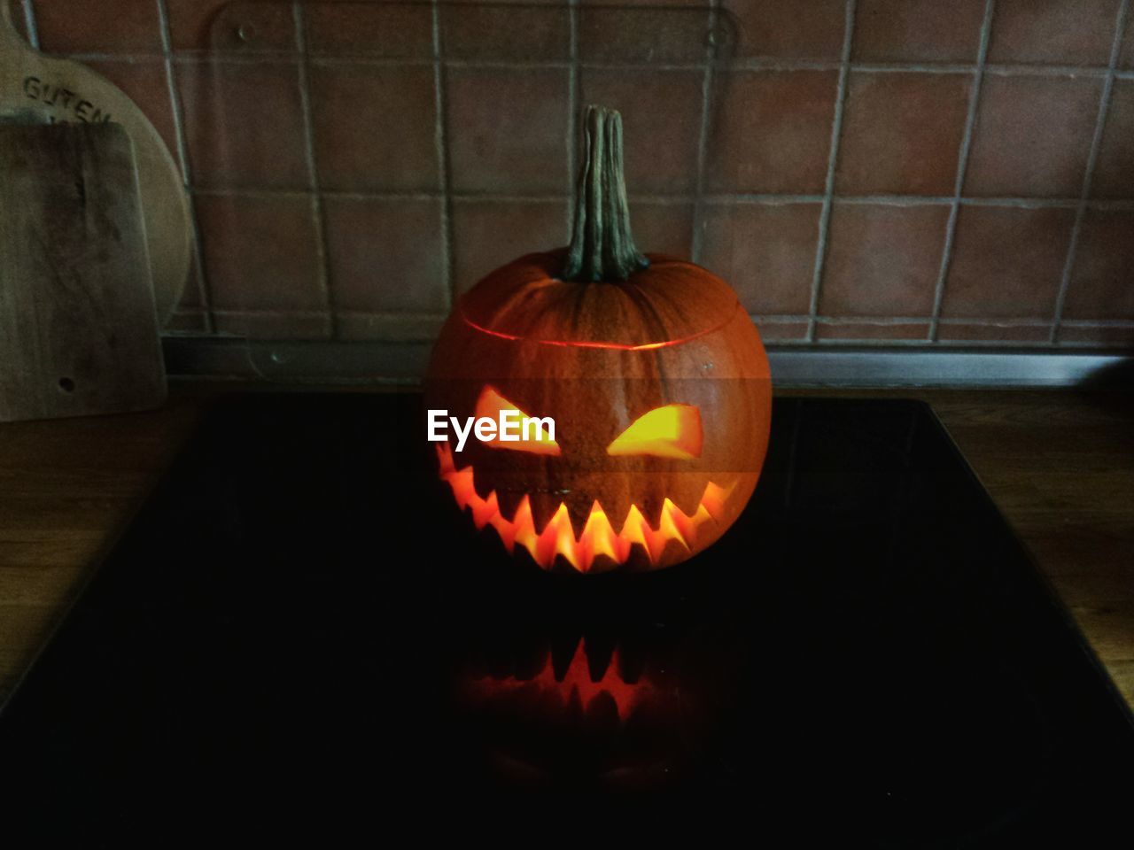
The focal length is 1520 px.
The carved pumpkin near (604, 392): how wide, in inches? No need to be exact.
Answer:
8 in, roughly.
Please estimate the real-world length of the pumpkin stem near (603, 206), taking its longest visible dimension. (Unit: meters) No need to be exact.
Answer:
It's 0.11 m long.
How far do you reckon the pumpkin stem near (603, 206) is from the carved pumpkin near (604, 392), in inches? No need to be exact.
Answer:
That's roughly 5 in.
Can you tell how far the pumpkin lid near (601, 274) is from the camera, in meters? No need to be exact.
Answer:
Its depth is about 0.99 m.
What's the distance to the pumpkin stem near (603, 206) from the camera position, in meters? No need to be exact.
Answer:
I'd estimate 0.98 m.
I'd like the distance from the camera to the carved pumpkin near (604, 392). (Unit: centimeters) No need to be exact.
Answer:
Roughly 94 cm from the viewpoint.
